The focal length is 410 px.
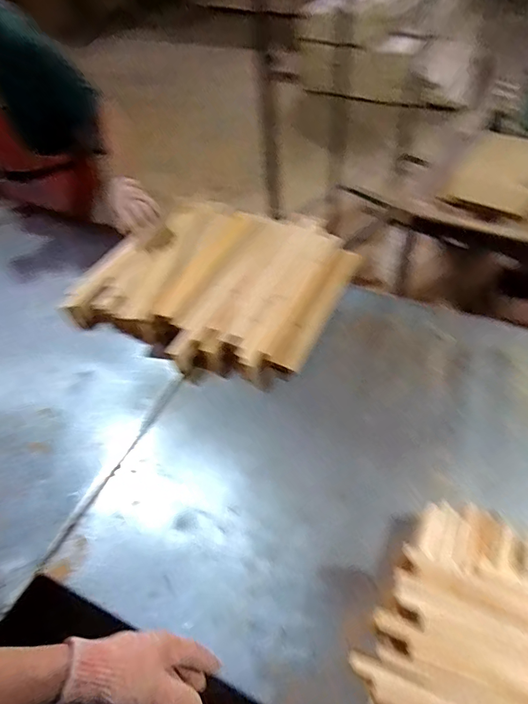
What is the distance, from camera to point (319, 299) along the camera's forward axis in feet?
3.382

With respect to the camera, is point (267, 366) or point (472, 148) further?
point (472, 148)

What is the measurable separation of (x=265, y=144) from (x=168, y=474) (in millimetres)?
1981

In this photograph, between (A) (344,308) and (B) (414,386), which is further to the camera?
(A) (344,308)

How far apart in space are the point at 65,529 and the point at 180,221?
2.706ft

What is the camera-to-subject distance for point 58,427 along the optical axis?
35.79 inches

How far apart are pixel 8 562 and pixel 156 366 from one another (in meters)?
0.456

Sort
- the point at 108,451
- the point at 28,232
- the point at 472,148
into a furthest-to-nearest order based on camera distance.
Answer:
the point at 472,148
the point at 28,232
the point at 108,451

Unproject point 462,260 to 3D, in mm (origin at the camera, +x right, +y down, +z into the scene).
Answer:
(702, -323, 1430)

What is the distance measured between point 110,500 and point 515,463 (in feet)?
2.578

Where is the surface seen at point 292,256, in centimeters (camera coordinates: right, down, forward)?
(7.9, -25.6, 110.8)

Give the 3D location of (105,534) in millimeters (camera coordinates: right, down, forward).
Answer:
(-286, 332, 754)

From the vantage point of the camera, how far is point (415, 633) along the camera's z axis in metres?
0.513

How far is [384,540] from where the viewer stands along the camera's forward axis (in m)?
0.691

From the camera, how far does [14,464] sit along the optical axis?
2.825ft

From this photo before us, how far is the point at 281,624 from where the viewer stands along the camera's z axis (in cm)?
63.8

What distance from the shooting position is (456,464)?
0.747m

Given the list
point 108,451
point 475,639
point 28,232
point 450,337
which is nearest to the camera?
point 475,639

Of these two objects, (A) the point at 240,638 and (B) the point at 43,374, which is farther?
(B) the point at 43,374

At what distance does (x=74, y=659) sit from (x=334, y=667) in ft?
1.217

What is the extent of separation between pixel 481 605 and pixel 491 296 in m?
1.390

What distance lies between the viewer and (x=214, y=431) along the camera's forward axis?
2.857 feet

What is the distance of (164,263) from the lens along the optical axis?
1090mm
